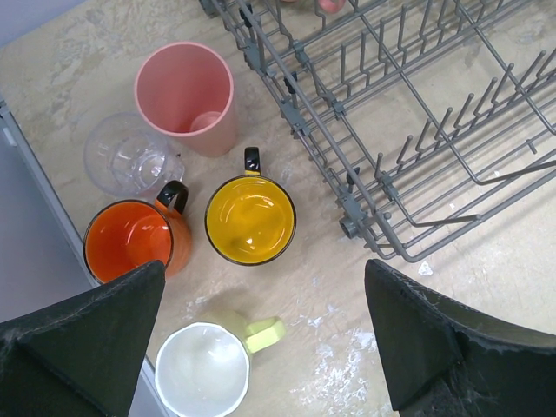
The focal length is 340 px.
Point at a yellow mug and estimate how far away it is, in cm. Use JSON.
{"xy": [249, 216], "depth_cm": 40.7}
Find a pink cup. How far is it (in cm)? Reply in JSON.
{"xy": [184, 84], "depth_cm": 34.8}
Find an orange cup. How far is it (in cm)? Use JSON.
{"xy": [134, 232], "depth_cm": 39.8}
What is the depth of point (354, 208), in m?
0.334
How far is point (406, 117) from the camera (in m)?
0.424
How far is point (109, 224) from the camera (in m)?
0.344
